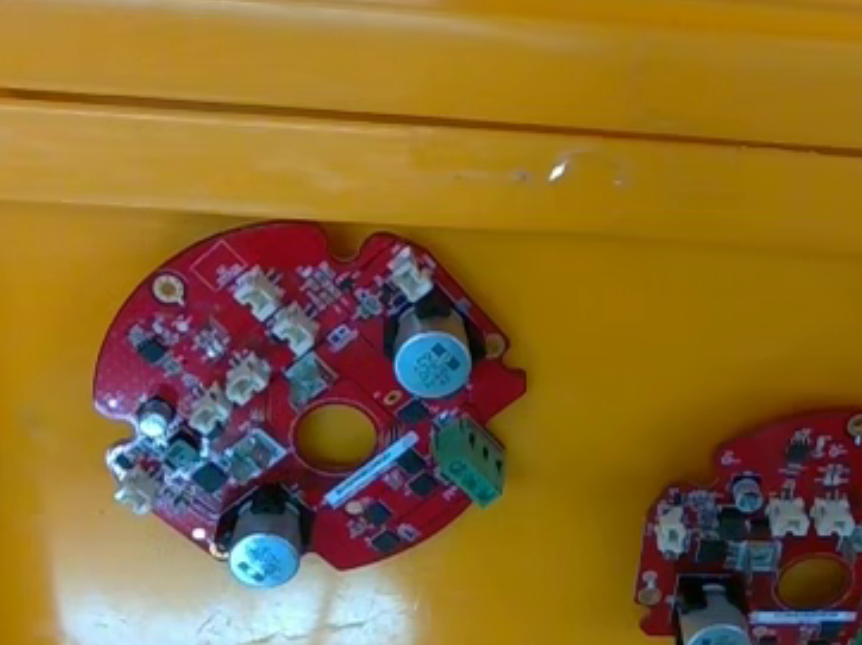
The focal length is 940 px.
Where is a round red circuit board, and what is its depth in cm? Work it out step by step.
Location: (277, 317)
Edge pixels: (98, 367), (488, 416)
Span in pixels = sqrt((488 - 98)**2 + (416 - 367)**2) = 393 px
True span ~ 8.6 cm
Distance from the camera = focal length * true span / span in pixels = 940 * 8.6 / 393 = 20.6 cm
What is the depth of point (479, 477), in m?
0.212
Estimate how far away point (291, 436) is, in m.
0.214
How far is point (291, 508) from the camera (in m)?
0.218
